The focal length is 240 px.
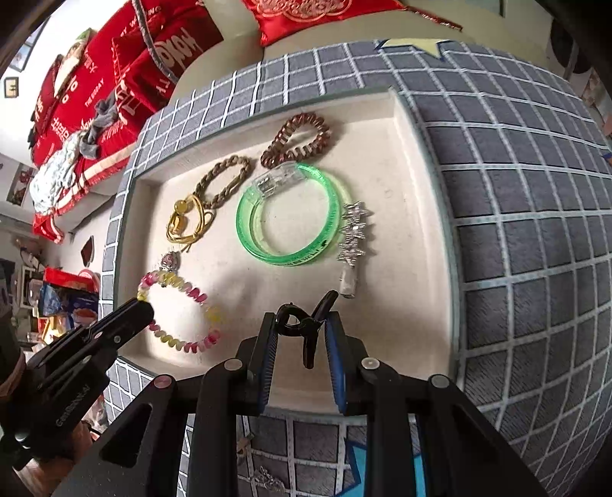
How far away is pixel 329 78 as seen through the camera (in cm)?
19.3

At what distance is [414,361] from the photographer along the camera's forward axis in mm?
126

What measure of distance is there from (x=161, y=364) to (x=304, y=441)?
15.1cm

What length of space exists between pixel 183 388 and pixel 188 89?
0.595m

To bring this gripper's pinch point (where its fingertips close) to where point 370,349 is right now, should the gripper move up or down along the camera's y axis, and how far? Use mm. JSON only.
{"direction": "down", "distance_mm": 19}

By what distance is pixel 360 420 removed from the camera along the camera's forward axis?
0.130 metres

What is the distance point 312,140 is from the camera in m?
0.178

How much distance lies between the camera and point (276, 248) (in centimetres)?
16.9

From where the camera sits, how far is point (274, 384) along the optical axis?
6.01 inches

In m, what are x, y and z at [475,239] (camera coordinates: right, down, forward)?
(0.118, -0.015, 0.125)

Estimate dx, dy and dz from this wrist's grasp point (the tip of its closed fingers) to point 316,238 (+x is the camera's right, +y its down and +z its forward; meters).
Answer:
(0.010, -0.050, 0.016)

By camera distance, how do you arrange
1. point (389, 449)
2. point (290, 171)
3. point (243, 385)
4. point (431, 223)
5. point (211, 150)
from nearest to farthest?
1. point (389, 449)
2. point (243, 385)
3. point (431, 223)
4. point (290, 171)
5. point (211, 150)

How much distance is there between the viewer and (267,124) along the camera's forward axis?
0.174m

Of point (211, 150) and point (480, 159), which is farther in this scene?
point (211, 150)

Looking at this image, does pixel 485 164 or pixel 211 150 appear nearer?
pixel 485 164

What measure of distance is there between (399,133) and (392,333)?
0.486ft

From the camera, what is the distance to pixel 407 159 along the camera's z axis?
14.9 cm

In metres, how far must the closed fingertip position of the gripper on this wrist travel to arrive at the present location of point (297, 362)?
0.039

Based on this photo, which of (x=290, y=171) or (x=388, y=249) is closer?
(x=388, y=249)

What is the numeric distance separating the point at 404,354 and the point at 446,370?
3.5 centimetres

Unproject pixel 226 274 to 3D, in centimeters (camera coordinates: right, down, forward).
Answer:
(-5.8, 1.1, 18.1)

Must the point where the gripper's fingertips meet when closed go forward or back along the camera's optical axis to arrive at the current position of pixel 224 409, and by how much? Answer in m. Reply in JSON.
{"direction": "back", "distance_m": 0.074}

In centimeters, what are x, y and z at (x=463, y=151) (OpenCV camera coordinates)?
(12.8, -8.5, 13.6)

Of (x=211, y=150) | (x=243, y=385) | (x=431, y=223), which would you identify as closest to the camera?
(x=243, y=385)

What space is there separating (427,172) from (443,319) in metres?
0.084

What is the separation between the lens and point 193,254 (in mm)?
198

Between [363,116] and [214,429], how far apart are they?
8.38 inches
